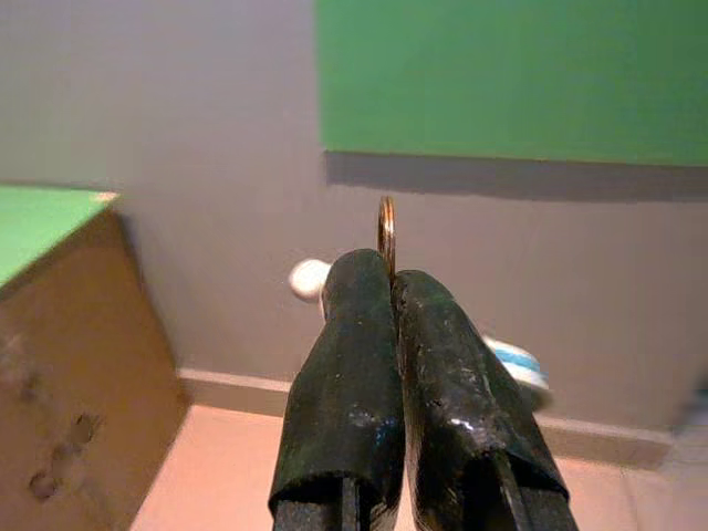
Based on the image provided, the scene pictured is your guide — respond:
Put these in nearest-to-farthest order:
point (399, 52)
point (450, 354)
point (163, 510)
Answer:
point (450, 354) < point (399, 52) < point (163, 510)

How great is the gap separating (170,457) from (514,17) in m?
0.895

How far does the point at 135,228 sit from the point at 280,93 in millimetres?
341

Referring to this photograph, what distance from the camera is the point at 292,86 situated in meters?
0.525

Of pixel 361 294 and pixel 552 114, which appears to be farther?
pixel 552 114

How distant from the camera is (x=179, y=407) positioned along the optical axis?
89.9 cm

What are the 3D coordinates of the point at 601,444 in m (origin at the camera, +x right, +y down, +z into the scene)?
(0.440, 0.323, 0.788)

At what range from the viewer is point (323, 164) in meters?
0.572

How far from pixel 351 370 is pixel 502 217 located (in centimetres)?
54.3

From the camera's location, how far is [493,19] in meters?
0.438

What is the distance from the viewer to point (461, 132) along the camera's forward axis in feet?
1.652

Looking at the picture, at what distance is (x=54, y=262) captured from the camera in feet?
1.817

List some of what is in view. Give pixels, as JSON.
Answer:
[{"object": "blue-and-white fob", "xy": [517, 361]}, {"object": "brass key ring", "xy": [386, 231]}]

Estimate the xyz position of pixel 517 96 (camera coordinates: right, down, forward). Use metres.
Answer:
(0.174, -0.175, 0.471)

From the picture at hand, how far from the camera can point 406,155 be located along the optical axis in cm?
53.9

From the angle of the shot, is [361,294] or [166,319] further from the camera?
[166,319]

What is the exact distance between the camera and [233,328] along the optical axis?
0.796 meters

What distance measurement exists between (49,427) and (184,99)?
45.0 cm
